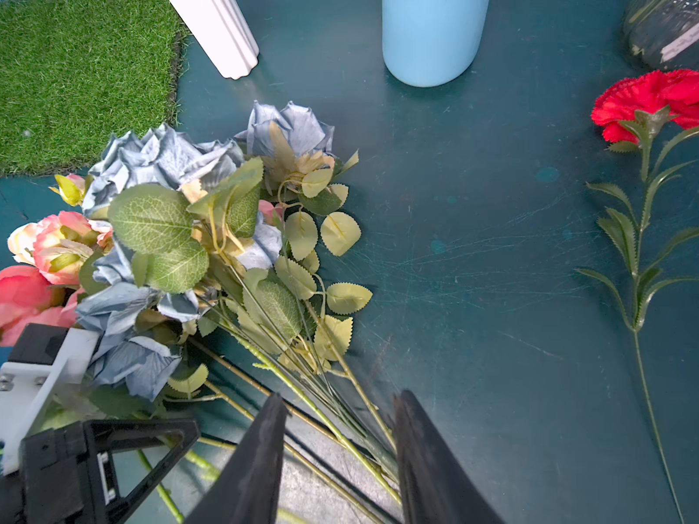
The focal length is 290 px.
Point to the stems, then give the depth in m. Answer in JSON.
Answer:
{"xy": [323, 408], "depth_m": 0.260}

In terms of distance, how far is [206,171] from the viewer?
0.188 metres

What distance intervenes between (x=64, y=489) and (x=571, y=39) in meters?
0.522

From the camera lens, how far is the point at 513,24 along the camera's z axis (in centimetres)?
32.3

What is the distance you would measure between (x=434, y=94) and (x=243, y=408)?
13.96 inches

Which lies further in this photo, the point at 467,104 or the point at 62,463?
the point at 467,104

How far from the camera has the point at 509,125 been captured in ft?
0.977

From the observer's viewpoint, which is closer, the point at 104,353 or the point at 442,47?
the point at 104,353

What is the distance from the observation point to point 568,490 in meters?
0.229

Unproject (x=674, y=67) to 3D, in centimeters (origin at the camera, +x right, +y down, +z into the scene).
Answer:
(28.4, -15.8, 26.5)

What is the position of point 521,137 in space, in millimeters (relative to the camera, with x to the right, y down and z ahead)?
(169, -115, 293)

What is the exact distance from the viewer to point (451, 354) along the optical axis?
0.260 metres

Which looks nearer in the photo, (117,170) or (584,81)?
(117,170)

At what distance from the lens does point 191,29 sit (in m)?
0.300

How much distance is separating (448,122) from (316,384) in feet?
0.901

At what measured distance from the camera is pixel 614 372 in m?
0.242

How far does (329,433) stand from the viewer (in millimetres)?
256

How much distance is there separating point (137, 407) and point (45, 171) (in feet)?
1.227
